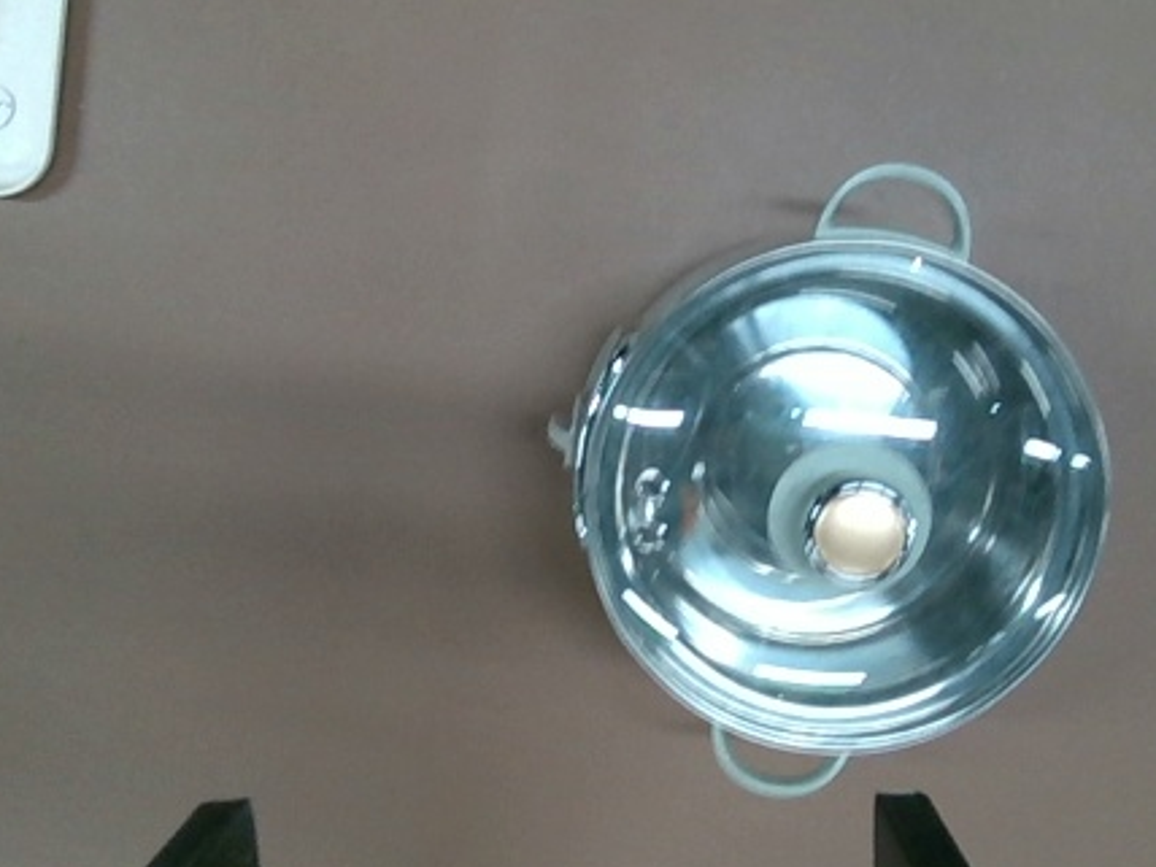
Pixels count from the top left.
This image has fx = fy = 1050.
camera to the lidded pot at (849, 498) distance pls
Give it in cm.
42.4 cm
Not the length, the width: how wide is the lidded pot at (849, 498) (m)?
0.244 m
